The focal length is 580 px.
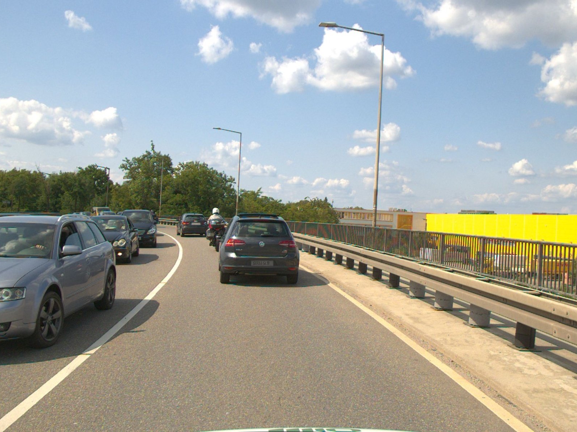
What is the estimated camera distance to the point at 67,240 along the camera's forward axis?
8.40m

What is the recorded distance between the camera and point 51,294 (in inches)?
256

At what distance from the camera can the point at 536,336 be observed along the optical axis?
20.9ft

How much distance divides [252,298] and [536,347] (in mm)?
5528

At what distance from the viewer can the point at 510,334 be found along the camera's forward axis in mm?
7250

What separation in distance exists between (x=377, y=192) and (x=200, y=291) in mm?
13201

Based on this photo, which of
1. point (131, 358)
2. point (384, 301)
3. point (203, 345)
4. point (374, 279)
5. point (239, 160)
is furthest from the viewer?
point (239, 160)

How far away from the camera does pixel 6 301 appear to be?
6.12m

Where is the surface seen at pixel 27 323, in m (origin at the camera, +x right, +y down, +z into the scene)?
(-2.74, 1.07, 6.10)

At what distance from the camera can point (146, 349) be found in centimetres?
662

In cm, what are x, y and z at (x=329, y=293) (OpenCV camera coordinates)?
(81, 146, 1145)

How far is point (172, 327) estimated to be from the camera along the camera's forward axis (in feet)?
26.4

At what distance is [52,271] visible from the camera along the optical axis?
6.73 m

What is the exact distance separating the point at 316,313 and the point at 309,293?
2106 mm

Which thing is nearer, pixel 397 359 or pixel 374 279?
pixel 397 359

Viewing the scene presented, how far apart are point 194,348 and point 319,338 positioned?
1.61 meters

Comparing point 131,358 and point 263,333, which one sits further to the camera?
point 263,333

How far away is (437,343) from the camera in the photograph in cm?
692

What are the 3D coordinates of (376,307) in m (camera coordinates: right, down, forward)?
(1.47, 1.47, 9.78)

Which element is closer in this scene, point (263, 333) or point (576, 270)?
point (263, 333)

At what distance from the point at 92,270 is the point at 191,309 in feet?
6.49

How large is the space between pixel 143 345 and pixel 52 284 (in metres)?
1.24

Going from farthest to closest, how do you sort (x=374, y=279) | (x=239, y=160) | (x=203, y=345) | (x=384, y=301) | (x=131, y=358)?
(x=239, y=160) → (x=374, y=279) → (x=384, y=301) → (x=203, y=345) → (x=131, y=358)
